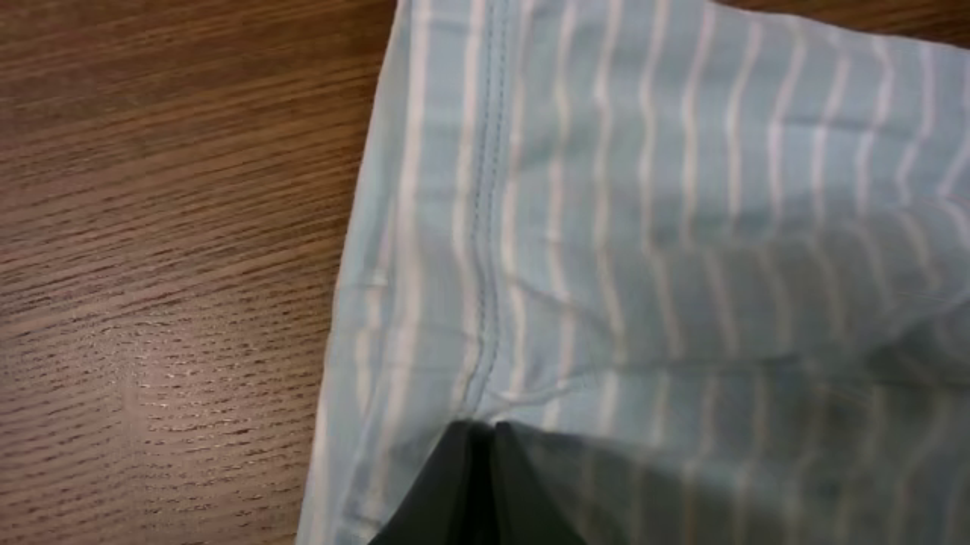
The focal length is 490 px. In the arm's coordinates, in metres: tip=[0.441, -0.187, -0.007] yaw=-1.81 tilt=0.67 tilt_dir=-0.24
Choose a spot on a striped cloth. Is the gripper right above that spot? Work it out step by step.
Striped cloth: at (655, 271)
Where the gripper would land: (481, 443)
Error right in the image ≈ 0.037 m
Error up in the image ≈ 0.037 m
Image right, in the arm's axes = (cos(yaw), sin(yaw)) = (cos(-1.81), sin(-1.81)) = (-0.237, -0.972)
Image up, in the arm's axes = (-sin(yaw), cos(yaw)) = (0.972, -0.237)
Move = error right × image right + error up × image up = 0.037 × (-0.237, -0.972) + 0.037 × (0.972, -0.237) = (0.027, -0.045) m
Goal = tip + move = (0.441, -0.187) + (0.027, -0.045) = (0.468, -0.232) m
Length of the move = √(0.027² + (-0.045)²) = 0.052 m
Lined up (within 0.02 m)? 0.052 ≥ 0.02, so no
